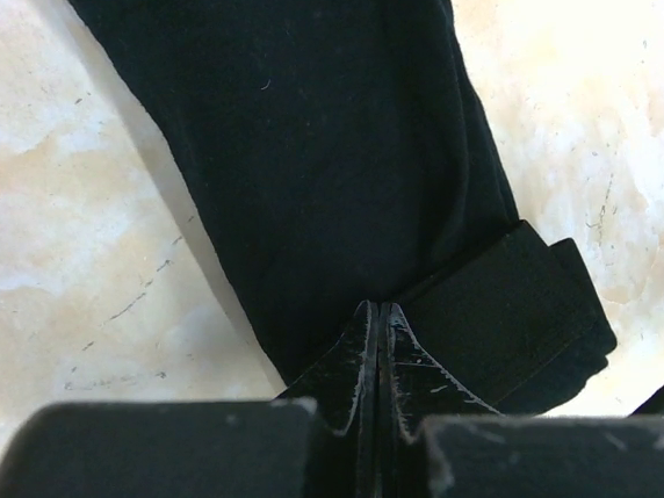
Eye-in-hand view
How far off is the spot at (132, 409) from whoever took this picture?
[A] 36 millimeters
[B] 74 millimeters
A

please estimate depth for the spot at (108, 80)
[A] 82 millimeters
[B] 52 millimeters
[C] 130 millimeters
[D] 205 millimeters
C

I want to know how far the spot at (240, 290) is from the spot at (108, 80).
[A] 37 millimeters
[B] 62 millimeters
B

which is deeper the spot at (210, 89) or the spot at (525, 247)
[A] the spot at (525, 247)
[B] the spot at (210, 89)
A

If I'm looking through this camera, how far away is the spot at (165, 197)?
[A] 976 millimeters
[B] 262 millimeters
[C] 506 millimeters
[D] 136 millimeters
D

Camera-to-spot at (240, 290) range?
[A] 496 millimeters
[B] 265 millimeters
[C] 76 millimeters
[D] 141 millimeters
D

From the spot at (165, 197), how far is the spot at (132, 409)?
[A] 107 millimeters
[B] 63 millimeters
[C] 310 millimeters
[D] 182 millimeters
A

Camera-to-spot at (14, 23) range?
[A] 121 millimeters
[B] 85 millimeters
A

